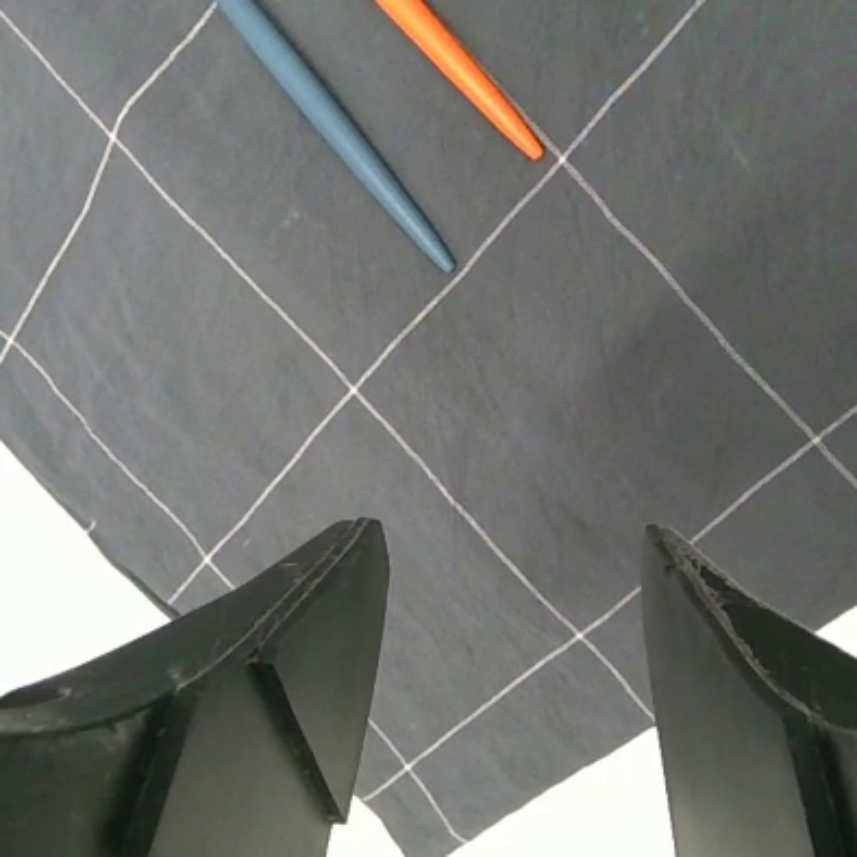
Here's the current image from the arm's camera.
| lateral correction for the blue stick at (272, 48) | Left |
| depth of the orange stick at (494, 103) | 21 cm |
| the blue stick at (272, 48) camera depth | 22 cm |
